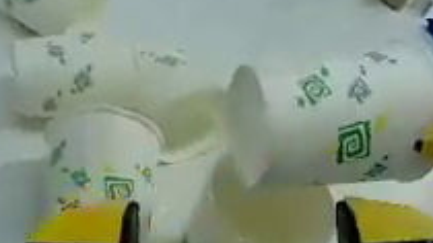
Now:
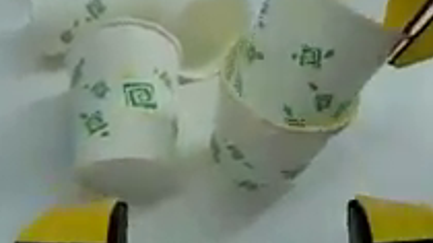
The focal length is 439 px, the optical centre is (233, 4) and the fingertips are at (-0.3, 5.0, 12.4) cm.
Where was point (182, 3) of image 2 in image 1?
[170, 93]
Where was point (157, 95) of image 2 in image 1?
[137, 191]
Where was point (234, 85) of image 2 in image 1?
[210, 185]
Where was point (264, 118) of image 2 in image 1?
[236, 227]
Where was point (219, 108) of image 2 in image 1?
[194, 208]
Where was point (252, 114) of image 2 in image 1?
[225, 220]
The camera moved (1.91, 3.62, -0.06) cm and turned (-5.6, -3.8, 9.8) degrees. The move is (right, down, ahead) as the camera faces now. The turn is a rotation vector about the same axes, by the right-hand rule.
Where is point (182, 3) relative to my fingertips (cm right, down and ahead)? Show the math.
Same point in image 1: (170, 93)
Lens distortion: small
Without the rotation = (170, 93) rotated by (5.6, 3.8, -9.8) degrees = (212, 56)
Shift in y = 56 - 3 = 53 px
Pixels from centre = 56 - 4 = 52 px
Depth = (focal length * move down - pixels from centre * move ahead) / shift = (439 * 3.62 - 52 * (-0.06)) / 53 = (1589.18 - (-3.12)) / 53 = 1592.3 / 53 = 30.0 cm
Right of the camera = (x - centre x) * depth / focal length = (182 - 233) * 30.0 / 439 = -3.5 cm
Down from the camera = (y - centre y) * depth / focal length = (3 - 4) * 30.0 / 439 = -0.1 cm
From the fingertips = (right, down, depth) - fingertips = (-3.5, -0.1, 30.0) - (-0.3, 5.0, 12.4) = (-3.2, -5.1, 17.6) cm
Between the fingers? no
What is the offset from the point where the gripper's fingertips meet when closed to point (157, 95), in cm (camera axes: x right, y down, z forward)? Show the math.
Same point in image 1: (137, 191)
Lens distortion: too large to triangulate
Depth by eye ≈ 22.7 cm
Right of the camera = (x - centre x) * depth / focal length = (157 - 233) * 22.7 / 439 = -3.9 cm
Down from the camera = (y - centre y) * depth / focal length = (95 - 4) * 22.7 / 439 = 4.7 cm
From the fingertips = (right, down, depth) - fingertips = (-3.9, 4.7, 22.7) - (-0.3, 5.0, 12.4) = (-3.6, -0.3, 10.3) cm
Between the fingers? no
